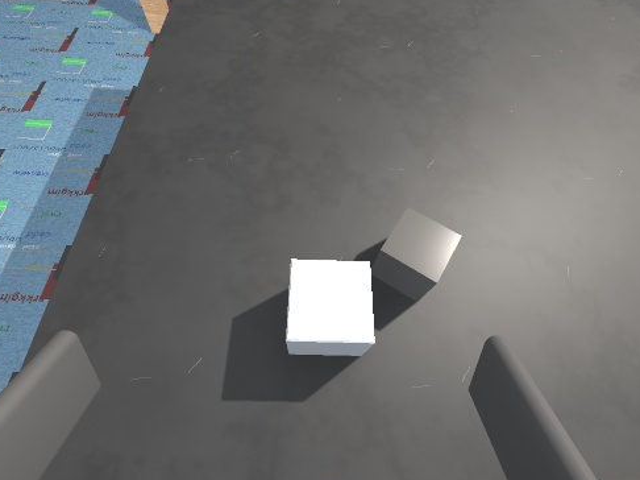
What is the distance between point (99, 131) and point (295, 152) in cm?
114.4

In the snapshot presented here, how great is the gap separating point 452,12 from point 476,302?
0.409m

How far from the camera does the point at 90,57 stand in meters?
1.318

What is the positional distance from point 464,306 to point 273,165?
207mm

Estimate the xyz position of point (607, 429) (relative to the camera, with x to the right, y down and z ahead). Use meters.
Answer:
(0.195, 0.128, 0.224)

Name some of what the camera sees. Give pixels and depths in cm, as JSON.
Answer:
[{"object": "cube", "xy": [329, 307], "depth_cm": 20.0}]

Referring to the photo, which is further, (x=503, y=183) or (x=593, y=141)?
(x=593, y=141)

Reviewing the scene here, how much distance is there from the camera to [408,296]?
0.259m

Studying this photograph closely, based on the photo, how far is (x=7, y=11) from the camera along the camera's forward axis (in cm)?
143.0

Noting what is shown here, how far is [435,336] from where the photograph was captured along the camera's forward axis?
0.810 ft

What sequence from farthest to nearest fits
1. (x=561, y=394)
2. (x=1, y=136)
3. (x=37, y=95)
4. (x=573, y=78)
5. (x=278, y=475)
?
1. (x=37, y=95)
2. (x=1, y=136)
3. (x=573, y=78)
4. (x=561, y=394)
5. (x=278, y=475)

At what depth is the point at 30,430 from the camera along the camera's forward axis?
7.3cm

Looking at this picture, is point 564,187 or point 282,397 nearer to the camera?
point 282,397

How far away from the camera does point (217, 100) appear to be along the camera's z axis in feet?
1.150

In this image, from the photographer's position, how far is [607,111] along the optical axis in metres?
0.372

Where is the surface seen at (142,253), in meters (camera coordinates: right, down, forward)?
(-0.143, 0.011, 0.266)

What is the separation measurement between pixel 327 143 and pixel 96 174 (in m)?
1.034

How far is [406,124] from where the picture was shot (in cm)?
34.7
